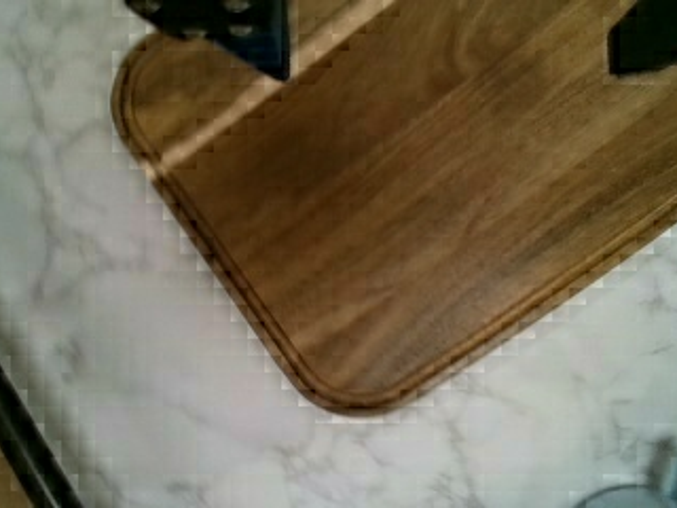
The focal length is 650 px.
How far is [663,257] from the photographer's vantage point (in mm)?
421

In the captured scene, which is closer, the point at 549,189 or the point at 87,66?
the point at 549,189

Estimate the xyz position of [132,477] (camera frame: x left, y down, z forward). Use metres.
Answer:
(0.139, 0.150, 0.439)

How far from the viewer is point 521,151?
1.384 ft

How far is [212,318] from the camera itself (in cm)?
44.3

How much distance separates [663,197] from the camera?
1.365 feet

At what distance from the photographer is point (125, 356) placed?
446 millimetres

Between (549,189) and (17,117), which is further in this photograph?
(17,117)

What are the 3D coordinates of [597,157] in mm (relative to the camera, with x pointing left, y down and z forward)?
(-164, -61, 419)

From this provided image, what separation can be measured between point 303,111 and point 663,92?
9.00 inches

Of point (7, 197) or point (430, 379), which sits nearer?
point (430, 379)

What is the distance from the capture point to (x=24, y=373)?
1.476ft

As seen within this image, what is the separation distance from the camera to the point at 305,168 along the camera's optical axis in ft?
1.42

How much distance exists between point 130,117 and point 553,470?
14.38 inches

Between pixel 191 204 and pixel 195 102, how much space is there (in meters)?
0.07

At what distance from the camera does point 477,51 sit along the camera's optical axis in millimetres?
429

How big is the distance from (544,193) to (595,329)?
0.09 metres

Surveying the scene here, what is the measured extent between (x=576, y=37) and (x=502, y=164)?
0.10m

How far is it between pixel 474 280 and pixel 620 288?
92mm

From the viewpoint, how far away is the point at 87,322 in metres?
0.45

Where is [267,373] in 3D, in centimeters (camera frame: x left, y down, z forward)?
(4.8, 8.0, 43.7)
